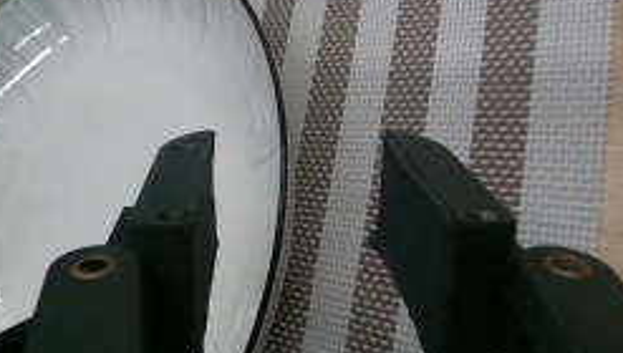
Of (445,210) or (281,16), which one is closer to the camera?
(445,210)

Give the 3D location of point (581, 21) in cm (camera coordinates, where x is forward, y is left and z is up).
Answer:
(12.3, -5.8, 3.4)

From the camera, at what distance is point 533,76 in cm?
12.5

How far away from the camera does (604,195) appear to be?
4.49 inches

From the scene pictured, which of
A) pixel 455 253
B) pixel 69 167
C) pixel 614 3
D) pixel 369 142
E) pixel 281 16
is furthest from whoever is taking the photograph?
pixel 69 167

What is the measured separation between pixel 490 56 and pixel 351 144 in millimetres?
39

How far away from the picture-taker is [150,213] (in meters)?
0.072

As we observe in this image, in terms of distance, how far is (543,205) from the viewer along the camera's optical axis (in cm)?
11.9

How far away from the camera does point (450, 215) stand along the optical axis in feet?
0.235

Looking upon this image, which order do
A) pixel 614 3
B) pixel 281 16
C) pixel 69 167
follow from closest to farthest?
pixel 614 3, pixel 281 16, pixel 69 167

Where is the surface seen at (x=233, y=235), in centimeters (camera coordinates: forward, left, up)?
(15.1, 2.2, -1.6)

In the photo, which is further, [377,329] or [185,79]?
[185,79]

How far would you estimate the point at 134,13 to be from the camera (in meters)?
0.180

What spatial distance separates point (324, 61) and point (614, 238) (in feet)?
0.267

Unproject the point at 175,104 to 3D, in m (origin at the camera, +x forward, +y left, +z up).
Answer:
(0.177, 0.045, 0.024)

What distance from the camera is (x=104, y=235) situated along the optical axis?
18.1 centimetres

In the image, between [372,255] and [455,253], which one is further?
[372,255]

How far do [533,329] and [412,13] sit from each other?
0.322ft

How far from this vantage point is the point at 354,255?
0.136 m

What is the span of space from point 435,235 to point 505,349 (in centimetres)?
1.6

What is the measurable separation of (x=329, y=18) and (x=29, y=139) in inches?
5.04

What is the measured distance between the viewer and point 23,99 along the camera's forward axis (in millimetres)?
204
